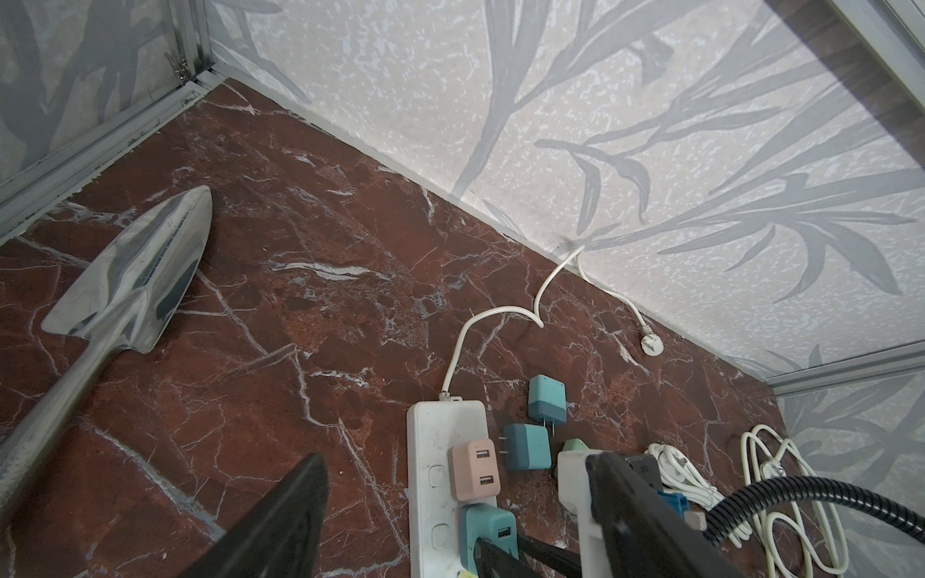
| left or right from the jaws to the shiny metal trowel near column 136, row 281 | Left |
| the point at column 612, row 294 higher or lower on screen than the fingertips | Higher |
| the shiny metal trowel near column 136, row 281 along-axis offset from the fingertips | 18.0 cm |
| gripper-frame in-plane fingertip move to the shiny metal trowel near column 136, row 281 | 27.0 cm left, then 2.9 cm down |
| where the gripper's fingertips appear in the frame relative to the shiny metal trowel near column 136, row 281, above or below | Below |
